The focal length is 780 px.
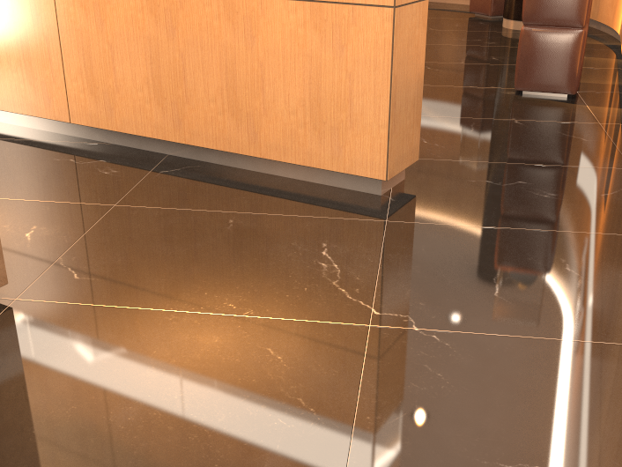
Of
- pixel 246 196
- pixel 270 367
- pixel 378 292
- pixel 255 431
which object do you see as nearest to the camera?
pixel 255 431

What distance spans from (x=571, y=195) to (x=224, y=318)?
2.10m

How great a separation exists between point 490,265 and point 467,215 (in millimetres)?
564

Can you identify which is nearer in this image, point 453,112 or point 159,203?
point 159,203

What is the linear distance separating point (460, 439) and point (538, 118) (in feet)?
12.2

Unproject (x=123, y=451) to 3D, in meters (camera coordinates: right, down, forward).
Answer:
(-0.51, 0.60, 2.13)

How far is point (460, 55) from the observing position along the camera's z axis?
25.0 feet

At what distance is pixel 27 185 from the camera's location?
13.5ft

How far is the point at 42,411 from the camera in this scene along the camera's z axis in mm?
2292

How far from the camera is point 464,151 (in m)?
4.72

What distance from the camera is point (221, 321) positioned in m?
2.79

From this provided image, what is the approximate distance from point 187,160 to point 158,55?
0.60 meters

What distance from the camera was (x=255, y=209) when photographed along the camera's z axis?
3813 mm

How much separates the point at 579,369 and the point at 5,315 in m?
2.00

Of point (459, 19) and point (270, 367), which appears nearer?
point (270, 367)

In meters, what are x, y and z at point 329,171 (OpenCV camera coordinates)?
(0.10, -0.32, 4.10)

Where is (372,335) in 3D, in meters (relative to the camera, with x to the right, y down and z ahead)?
(0.21, 0.35, 2.70)

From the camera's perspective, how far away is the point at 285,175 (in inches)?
168

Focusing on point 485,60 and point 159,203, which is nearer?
point 159,203

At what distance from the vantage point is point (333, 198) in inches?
156

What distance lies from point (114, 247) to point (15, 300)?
554 millimetres

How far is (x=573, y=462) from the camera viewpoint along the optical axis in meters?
2.08

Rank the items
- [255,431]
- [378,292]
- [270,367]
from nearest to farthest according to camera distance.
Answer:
[255,431], [270,367], [378,292]
